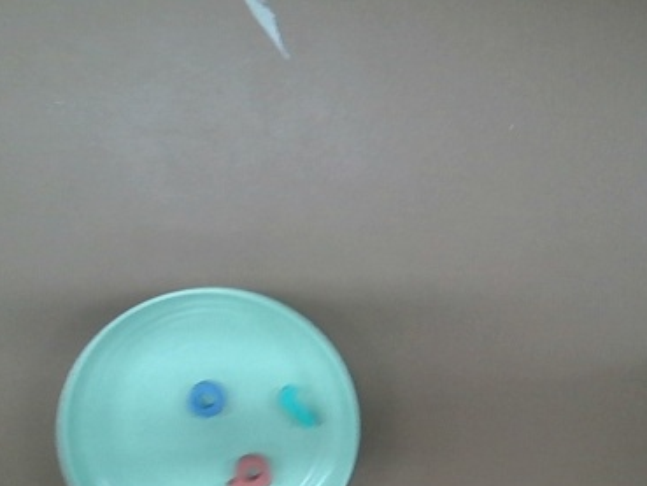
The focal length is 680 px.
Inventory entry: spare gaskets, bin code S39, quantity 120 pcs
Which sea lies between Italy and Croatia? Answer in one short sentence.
The Adriatic Sea lies between Italy and Croatia.

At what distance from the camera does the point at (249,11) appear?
I'd estimate 45.6 cm.

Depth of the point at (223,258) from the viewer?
About 46.1 cm from the camera.

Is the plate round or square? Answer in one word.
Round

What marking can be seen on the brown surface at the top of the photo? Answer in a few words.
A pale, pointed streak

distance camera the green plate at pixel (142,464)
Approximately 45.3 cm.

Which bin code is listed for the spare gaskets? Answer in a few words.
Bin code S39

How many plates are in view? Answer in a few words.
Just one plate

